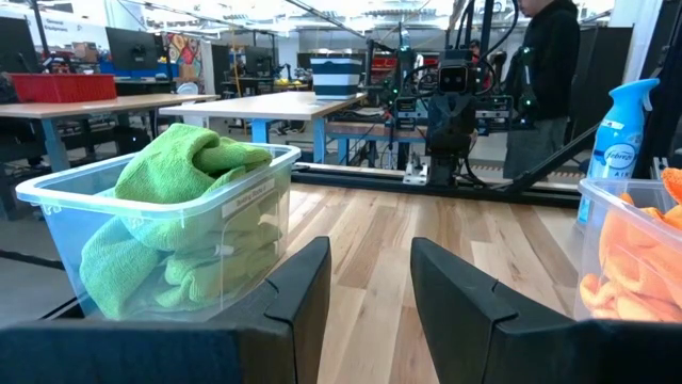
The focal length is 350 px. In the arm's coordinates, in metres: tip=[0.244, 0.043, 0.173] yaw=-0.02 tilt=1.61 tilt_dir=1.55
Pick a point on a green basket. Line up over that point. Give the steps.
Green basket: at (160, 230)
Spot straight below the gripper: below the image
Error right in the image ≈ -0.156 m
Error up in the image ≈ 0.154 m
Image right, in the arm's axes = (cos(yaw), sin(yaw)) = (cos(-0.02), sin(-0.02)) = (1.000, -0.020)
Image up, in the arm's axes = (-sin(yaw), cos(yaw)) = (0.020, 1.000)
Move = error right · image right + error up · image up = -0.156 · (1.000, -0.020) + 0.154 · (0.020, 1.000) = (-0.153, 0.157) m
New position = tip + move = (0.244, 0.043) + (-0.153, 0.157) = (0.091, 0.200) m
Distance to move = √((-0.153)² + 0.157²) = 0.219 m
Lined up before the move (within 0.02 m)? 0.219 ≥ 0.02, so no
